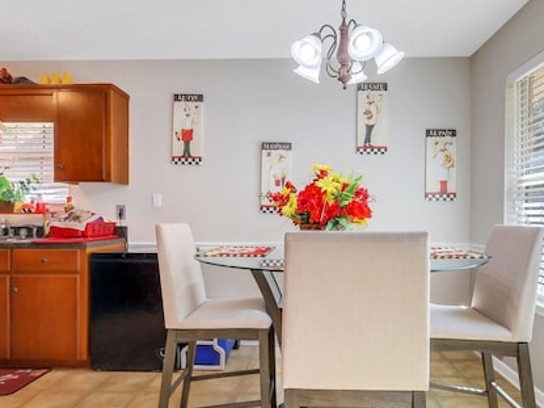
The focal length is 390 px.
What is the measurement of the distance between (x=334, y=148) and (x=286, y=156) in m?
0.40

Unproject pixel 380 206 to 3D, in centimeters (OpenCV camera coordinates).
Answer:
(90, 2, 317)

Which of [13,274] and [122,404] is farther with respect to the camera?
[13,274]

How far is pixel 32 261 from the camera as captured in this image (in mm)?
2830

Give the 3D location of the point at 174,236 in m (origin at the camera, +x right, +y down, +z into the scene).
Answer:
(-0.46, 0.16, 1.94)

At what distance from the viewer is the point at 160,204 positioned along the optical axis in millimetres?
3349

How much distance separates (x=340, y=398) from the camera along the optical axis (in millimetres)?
1167

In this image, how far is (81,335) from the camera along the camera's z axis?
9.14 feet

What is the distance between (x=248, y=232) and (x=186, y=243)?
1212 millimetres

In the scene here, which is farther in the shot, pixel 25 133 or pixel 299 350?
pixel 25 133

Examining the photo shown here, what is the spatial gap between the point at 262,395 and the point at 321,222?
2.58 ft

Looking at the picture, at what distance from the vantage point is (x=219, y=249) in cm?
207

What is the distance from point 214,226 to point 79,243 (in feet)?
3.24

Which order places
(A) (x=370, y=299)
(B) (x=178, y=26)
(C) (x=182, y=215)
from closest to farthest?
(A) (x=370, y=299) < (B) (x=178, y=26) < (C) (x=182, y=215)

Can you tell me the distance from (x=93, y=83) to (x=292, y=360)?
2.87 meters

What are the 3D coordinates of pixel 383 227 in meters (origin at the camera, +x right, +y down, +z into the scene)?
(0.93, 0.20, 3.18)

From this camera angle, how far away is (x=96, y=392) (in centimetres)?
243

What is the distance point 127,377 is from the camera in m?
2.67

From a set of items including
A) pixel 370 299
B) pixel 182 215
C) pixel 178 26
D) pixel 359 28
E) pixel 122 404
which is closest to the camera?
pixel 370 299

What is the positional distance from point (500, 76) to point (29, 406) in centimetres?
360

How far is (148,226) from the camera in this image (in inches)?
132

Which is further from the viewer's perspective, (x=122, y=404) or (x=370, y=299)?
(x=122, y=404)

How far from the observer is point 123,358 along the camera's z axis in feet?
9.09
